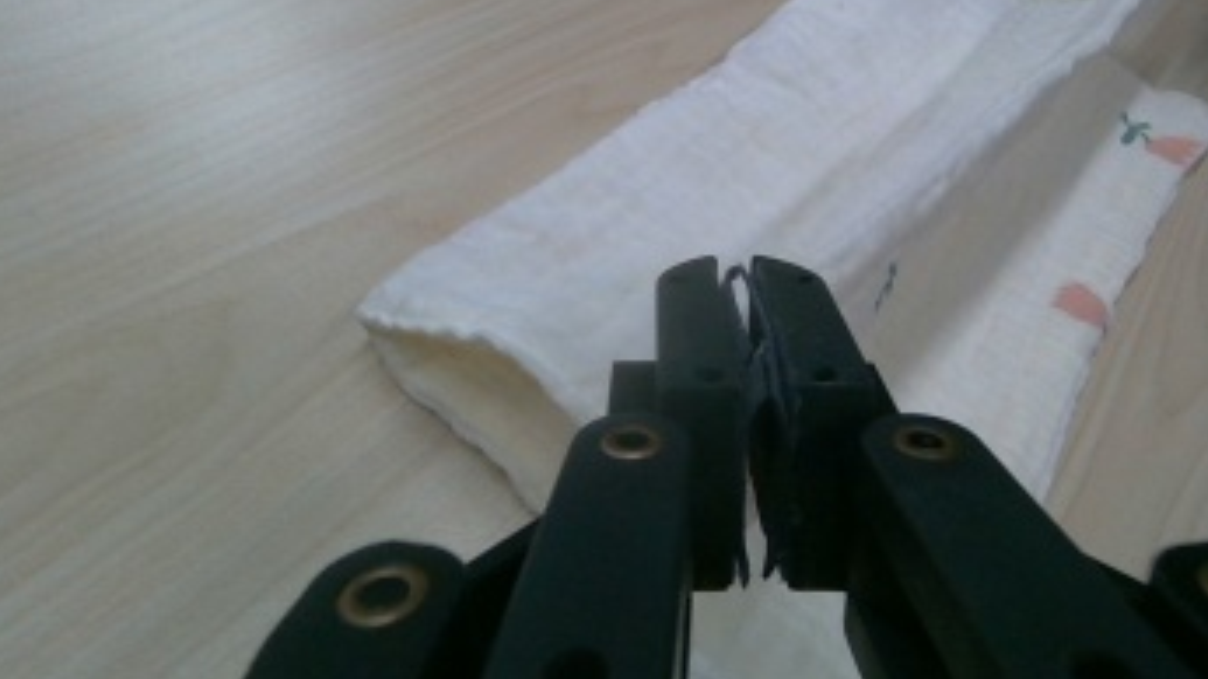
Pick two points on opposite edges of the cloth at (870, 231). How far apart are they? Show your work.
Real size ~ 16.2 cm
Endpoints: (741, 42), (1046, 487)
Size in the image = sqrt((1046 - 741)**2 + (487 - 42)**2) = 539 px
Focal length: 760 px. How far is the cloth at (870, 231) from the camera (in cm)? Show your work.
Distance = focal length * real size / size in the image = 760 * 16.2 / 539 = 22.8 cm
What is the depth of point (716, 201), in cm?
21.1
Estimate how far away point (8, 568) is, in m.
0.137
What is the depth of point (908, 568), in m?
0.061
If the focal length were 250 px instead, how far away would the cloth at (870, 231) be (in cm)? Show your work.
Distance = focal length * real size / size in the image = 250 * 16.2 / 539 = 7.5 cm
